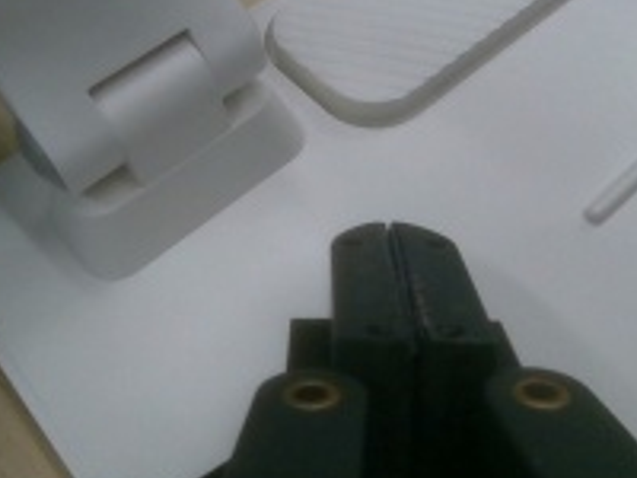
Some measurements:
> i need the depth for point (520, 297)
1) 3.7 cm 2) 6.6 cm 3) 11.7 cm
3
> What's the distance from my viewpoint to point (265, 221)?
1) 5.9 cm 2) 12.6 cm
2
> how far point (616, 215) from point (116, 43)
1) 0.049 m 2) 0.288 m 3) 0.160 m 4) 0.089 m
4
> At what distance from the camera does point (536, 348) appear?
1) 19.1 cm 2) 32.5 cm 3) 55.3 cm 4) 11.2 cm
4
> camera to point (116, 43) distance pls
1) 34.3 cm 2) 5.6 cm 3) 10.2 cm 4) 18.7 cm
3
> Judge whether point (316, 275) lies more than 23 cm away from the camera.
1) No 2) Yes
1
